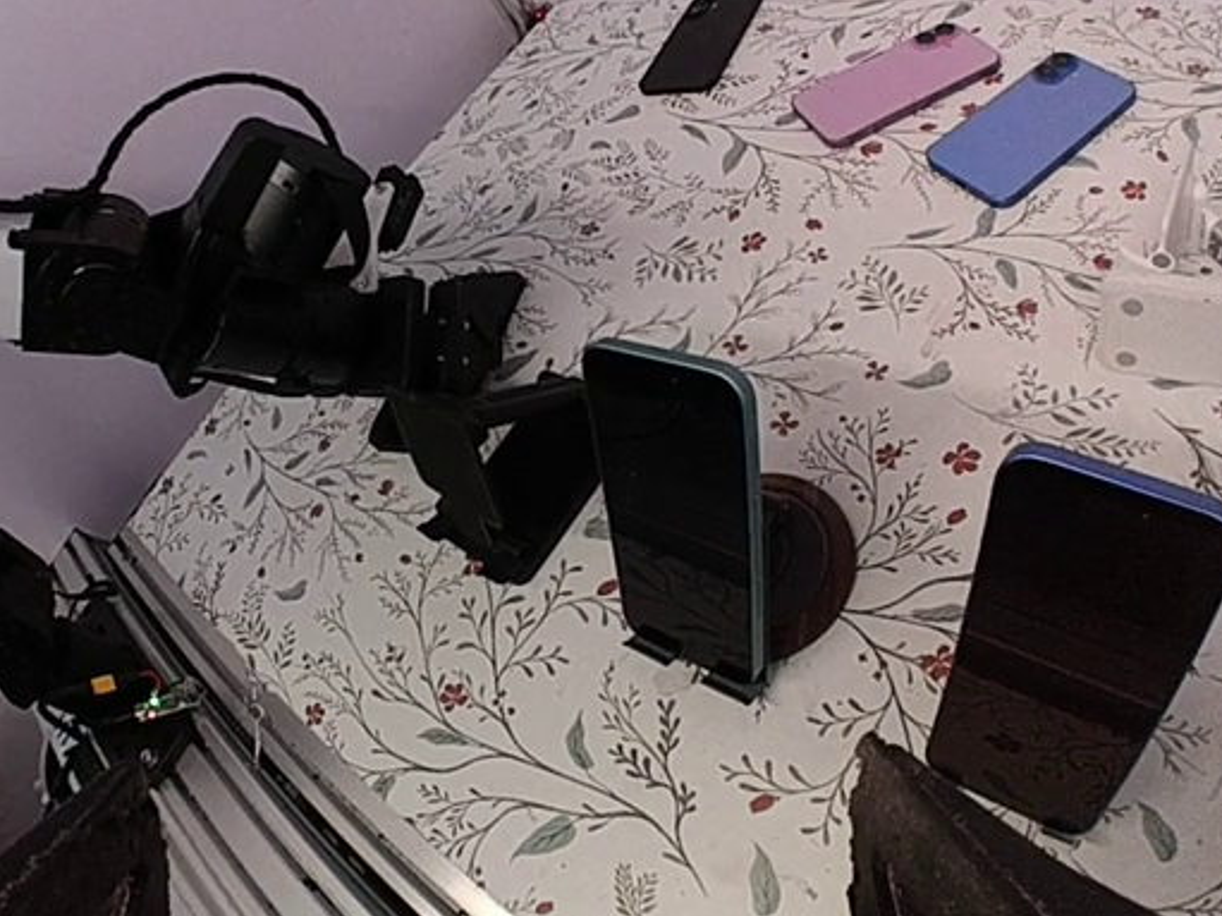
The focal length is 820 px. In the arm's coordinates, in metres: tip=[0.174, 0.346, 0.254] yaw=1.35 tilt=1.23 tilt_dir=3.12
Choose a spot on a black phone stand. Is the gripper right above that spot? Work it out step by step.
Black phone stand: at (536, 484)
Where the gripper would land: (826, 904)
Offset right in the image ~ -0.103 m
Offset up in the image ~ 0.229 m
Image right, in the arm's axes = (cos(yaw), sin(yaw)) = (cos(1.35), sin(1.35)) = (0.219, 0.976)
Image up, in the arm's axes = (-sin(yaw), cos(yaw)) = (-0.976, 0.219)
Move = offset right * image right + offset up * image up = -0.103 * (0.219, 0.976) + 0.229 * (-0.976, 0.219) = (-0.246, -0.050) m
Target = tip + move = (0.174, 0.346) + (-0.246, -0.050) = (-0.072, 0.296) m
Distance to move = sqrt((-0.246)**2 + (-0.050)**2) = 0.251 m
Lined up (within 0.02 m)? 0.251 >= 0.02, so no
